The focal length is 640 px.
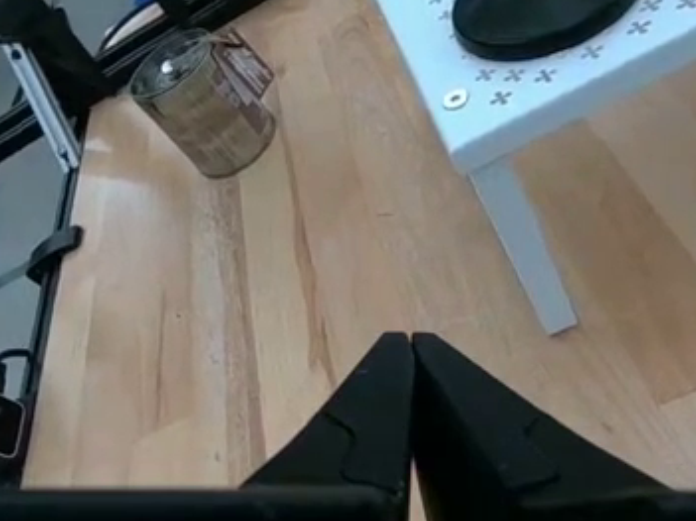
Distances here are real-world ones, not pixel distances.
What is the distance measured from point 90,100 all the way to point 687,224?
639 mm

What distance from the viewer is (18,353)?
495 millimetres

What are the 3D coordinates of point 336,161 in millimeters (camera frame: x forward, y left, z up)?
(465, 9, 72)

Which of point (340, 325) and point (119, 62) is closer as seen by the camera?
point (340, 325)

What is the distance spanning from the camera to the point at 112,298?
49.5cm

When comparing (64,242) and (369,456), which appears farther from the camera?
(64,242)

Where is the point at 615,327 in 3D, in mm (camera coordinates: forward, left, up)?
(297, -123, -31)

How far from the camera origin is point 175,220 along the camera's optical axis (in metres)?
0.52

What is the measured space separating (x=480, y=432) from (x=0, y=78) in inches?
150.79

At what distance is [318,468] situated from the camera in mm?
62

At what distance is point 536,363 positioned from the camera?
305 millimetres

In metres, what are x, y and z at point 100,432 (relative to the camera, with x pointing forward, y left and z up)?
(0.414, 0.160, -0.111)

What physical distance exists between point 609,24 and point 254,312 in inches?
10.74

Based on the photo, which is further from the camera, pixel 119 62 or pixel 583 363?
pixel 119 62

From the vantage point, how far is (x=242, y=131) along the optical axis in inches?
19.94

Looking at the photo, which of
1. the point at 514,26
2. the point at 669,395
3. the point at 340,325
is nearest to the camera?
the point at 514,26

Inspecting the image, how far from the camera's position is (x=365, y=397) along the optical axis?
8.0 centimetres

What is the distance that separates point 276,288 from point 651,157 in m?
0.23

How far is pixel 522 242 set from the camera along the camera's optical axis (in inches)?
10.05

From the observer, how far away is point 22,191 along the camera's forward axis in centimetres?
265.1

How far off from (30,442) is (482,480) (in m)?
0.45

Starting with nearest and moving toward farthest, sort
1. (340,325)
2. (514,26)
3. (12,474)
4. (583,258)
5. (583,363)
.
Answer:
(514,26) → (583,363) → (583,258) → (340,325) → (12,474)

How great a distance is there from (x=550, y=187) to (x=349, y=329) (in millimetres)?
139
